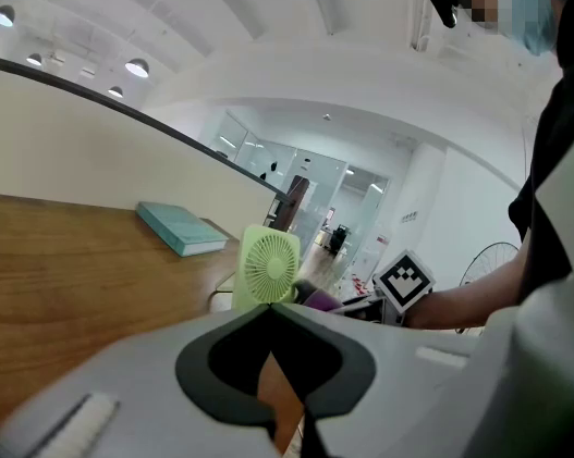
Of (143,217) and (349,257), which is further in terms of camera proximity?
(349,257)

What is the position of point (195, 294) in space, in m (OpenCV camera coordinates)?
(-0.152, 0.112, 0.243)

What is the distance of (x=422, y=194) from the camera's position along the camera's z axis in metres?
1.679

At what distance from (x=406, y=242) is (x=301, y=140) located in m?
3.164

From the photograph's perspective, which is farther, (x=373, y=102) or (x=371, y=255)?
(x=371, y=255)

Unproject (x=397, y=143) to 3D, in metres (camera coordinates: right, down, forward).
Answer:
(2.328, -1.766, 2.896)

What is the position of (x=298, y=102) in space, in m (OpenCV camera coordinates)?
(0.175, -1.544, 1.716)

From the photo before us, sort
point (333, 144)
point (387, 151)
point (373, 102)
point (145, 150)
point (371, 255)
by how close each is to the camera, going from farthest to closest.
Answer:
point (333, 144), point (387, 151), point (371, 255), point (373, 102), point (145, 150)

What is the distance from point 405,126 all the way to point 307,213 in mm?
2523

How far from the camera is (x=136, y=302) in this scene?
15.9cm

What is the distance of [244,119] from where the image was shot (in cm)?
345.0

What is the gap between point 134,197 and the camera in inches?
14.28

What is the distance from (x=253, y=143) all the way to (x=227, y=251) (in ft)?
14.413

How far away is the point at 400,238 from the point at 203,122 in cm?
390.5

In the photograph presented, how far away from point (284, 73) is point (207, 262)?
2629mm

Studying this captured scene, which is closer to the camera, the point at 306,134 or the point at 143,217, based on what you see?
the point at 143,217

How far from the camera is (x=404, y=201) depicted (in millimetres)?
2324

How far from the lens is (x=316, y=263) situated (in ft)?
12.487

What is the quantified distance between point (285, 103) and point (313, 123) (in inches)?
77.85

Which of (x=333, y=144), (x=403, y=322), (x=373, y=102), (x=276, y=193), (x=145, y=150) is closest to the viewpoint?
(x=403, y=322)

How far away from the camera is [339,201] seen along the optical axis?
408.3 cm

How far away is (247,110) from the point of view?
11.209 ft

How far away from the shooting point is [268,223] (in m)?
1.517
